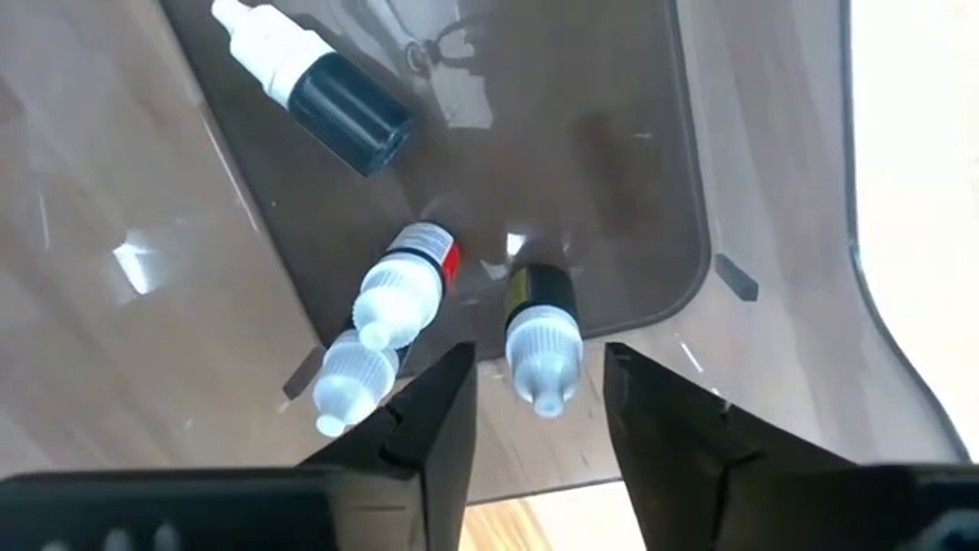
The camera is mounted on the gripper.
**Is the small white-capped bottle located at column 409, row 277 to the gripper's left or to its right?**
Pretty sure it's left.

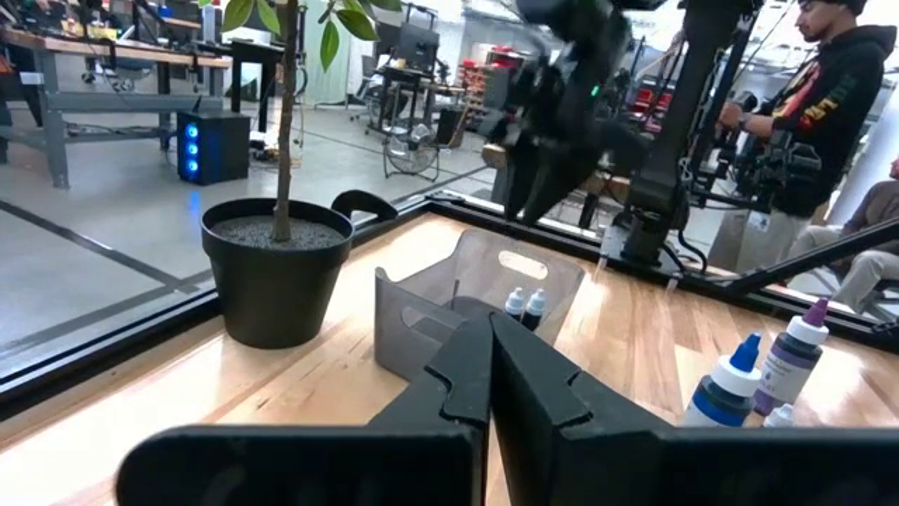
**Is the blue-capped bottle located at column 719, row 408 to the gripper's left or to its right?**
Pretty sure it's right.

